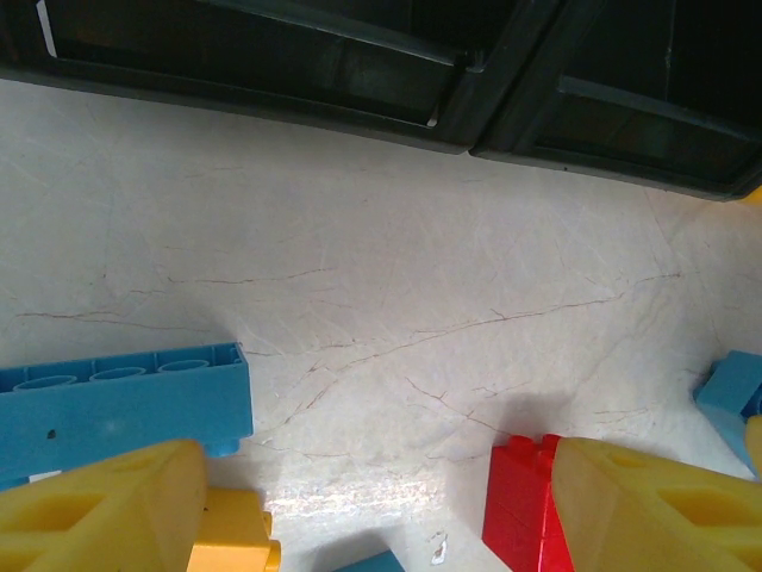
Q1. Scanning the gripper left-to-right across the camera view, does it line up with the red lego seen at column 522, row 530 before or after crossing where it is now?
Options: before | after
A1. after

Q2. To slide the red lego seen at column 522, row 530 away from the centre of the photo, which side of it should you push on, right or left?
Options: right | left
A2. left

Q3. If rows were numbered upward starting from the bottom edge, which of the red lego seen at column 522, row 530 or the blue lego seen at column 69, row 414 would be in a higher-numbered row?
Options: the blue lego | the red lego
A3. the blue lego

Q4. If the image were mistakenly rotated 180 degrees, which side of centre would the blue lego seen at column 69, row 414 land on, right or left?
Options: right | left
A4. right

